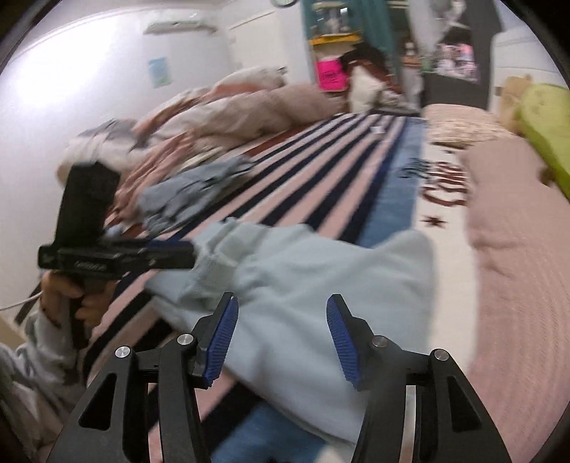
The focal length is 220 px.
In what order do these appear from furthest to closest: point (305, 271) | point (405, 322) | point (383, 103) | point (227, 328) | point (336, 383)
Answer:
point (383, 103), point (305, 271), point (405, 322), point (336, 383), point (227, 328)

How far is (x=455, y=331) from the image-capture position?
14.5cm

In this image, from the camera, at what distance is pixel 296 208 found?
0.37m

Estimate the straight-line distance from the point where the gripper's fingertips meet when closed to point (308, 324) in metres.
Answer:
0.05

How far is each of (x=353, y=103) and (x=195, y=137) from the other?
62.37 inches

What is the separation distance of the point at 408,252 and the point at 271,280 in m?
0.14

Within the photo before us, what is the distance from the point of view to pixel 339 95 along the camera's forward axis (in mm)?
2115

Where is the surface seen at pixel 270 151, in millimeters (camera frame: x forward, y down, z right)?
(655, -287, -29)

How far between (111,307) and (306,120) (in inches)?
37.09

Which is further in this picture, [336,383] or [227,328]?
[336,383]

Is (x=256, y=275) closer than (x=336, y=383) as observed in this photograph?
No

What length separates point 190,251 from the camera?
0.18 m

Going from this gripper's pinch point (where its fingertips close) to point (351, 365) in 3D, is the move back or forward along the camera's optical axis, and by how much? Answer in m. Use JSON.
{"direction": "back", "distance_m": 0.056}

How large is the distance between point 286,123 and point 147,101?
7.211ft

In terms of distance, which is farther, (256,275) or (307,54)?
(307,54)

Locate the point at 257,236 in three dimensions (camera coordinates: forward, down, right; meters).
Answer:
(0.278, -0.008, -0.029)

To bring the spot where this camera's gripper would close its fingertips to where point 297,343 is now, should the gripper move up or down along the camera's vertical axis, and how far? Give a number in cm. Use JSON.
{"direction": "down", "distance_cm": 4.3}

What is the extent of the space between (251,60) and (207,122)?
300.8 centimetres

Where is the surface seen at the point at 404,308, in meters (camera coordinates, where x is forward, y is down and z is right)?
(0.154, 0.055, 0.103)

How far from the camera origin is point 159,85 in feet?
6.05

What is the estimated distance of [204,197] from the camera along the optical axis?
0.41m

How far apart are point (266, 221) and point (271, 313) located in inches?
7.42

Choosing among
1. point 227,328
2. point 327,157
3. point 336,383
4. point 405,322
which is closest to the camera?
point 227,328

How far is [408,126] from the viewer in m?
0.69

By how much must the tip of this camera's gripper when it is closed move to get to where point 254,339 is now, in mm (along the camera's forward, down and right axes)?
(44, 46, -22)

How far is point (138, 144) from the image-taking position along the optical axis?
591mm

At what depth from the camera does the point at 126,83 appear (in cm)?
149.6
